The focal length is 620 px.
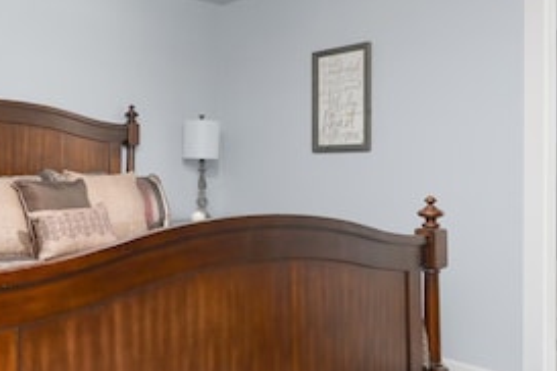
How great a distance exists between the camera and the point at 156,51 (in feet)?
15.0

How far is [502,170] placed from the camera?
3.62 m

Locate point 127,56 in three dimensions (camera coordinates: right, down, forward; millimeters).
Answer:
(-1101, -944, 4377)

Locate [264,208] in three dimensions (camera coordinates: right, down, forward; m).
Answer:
(-0.14, 0.17, 4.74)

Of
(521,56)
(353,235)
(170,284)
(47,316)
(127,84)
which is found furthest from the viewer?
(127,84)

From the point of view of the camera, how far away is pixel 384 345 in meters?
2.61

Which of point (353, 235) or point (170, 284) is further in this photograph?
point (353, 235)

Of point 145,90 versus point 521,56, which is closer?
point 521,56

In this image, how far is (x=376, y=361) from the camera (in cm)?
257

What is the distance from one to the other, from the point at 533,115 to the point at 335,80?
123cm

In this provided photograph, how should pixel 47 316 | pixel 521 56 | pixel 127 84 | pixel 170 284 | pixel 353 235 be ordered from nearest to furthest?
pixel 47 316, pixel 170 284, pixel 353 235, pixel 521 56, pixel 127 84

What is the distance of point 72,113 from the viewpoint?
396 centimetres

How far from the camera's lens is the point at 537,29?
3.48 m

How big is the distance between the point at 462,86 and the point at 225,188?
1.98m

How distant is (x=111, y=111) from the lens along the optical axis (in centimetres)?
428

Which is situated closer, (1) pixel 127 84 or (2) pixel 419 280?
(2) pixel 419 280

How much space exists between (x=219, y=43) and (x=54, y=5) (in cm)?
151

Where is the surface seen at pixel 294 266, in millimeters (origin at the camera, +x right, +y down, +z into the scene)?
(36, 272, 2212)

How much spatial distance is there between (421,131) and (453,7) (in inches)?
28.2

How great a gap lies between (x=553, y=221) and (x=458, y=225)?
444 millimetres

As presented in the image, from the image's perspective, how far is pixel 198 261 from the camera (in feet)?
6.18

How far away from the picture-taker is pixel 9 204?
286 cm

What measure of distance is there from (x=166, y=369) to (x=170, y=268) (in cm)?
30
